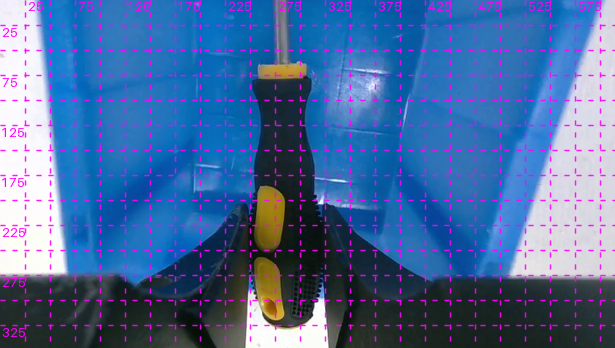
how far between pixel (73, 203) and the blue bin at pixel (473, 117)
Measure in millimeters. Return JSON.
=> {"answer_mm": 151}
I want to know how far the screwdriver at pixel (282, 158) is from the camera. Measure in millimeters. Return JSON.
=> {"answer_mm": 126}
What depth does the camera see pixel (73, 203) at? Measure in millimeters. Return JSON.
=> {"answer_mm": 120}
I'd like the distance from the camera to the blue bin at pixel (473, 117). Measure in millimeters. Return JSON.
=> {"answer_mm": 145}
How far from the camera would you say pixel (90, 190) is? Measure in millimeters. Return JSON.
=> {"answer_mm": 121}
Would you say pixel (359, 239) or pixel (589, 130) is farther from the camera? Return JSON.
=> {"answer": "pixel (589, 130)"}
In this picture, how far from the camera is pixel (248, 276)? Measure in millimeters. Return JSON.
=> {"answer_mm": 135}
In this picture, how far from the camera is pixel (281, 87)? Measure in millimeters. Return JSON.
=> {"answer_mm": 122}
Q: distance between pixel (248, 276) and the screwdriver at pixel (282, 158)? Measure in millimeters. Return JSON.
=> {"answer_mm": 47}
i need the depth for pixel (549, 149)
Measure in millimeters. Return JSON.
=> {"answer_mm": 116}
